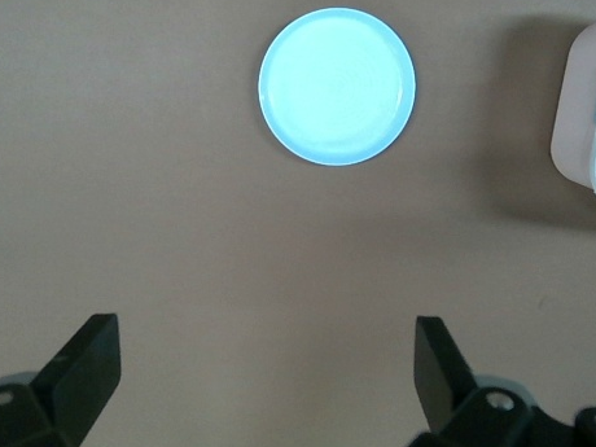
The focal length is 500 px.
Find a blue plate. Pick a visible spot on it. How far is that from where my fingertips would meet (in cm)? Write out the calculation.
Where the fingertips would meet: at (266, 344), depth ≈ 16.4 cm
Blue plate: at (336, 74), depth ≈ 60.8 cm
Ahead = object depth - fingertip depth = 60.8 - 16.4 = 44.4 cm
Right of the fingertips ≈ 5.6 cm
Down from the fingertips ≈ -15.9 cm
Straight-line distance = √(ahead² + right² + down²) = √(44.4² + 5.6² + (-15.9)²) = 47.5 cm
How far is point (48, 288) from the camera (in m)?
0.640
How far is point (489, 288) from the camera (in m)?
0.646
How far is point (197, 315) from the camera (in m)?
0.647
